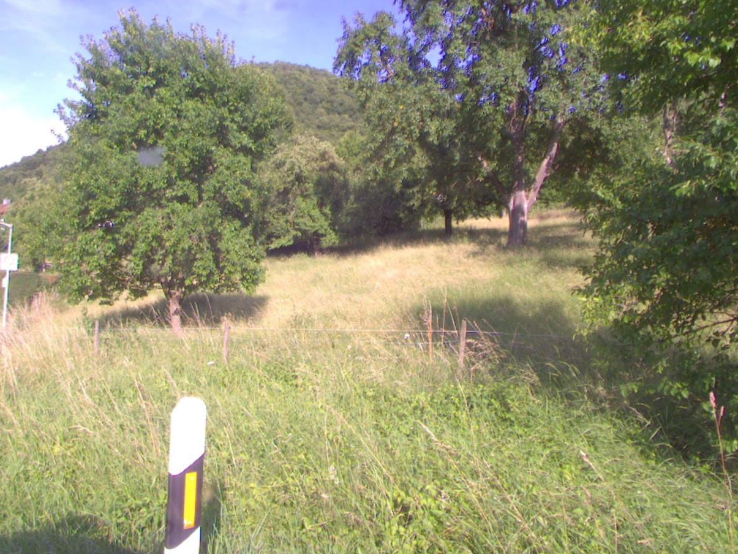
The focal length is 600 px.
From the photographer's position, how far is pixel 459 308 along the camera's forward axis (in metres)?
15.8

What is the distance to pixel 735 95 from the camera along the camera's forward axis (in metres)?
5.14

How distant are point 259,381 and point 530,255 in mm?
17228

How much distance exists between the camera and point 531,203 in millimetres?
28161

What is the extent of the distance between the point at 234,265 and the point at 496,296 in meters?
6.88

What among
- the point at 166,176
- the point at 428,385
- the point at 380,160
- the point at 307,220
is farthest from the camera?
the point at 307,220

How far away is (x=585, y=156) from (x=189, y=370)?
26.2 meters

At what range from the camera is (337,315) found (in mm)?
16606

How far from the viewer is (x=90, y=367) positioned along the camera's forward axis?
8.02 metres

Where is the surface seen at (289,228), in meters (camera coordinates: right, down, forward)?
(-4.93, -2.84, 36.54)

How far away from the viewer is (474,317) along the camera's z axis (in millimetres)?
14340

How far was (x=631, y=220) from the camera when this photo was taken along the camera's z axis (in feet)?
20.0

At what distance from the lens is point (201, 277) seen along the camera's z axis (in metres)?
13.9

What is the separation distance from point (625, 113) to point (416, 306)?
34.6ft

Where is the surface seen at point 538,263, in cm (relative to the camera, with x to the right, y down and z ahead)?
(584, -47, 2197)

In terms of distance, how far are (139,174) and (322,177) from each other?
2399 centimetres

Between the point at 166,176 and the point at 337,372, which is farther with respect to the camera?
the point at 166,176

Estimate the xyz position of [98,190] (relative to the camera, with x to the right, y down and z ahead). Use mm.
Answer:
(-5629, -1734, 11969)

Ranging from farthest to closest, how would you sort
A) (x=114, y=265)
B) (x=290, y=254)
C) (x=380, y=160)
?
(x=290, y=254) → (x=380, y=160) → (x=114, y=265)

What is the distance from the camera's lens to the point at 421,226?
48484 mm

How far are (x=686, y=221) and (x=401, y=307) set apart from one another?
37.4 feet

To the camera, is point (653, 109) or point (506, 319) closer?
point (653, 109)

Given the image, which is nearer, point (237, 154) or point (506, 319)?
point (506, 319)
